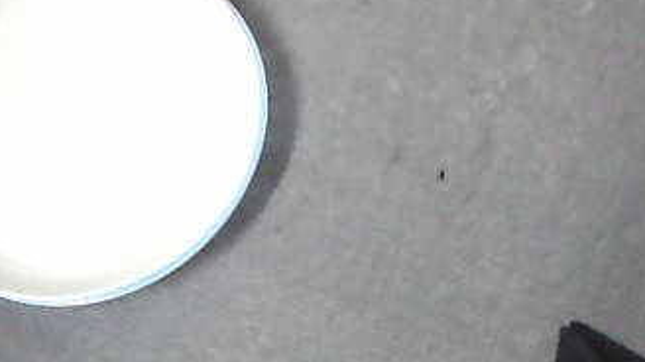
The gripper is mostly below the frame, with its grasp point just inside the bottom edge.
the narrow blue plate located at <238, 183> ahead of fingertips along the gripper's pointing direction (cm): 30.0
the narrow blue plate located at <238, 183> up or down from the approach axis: down
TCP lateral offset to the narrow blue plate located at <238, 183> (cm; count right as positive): 0.4
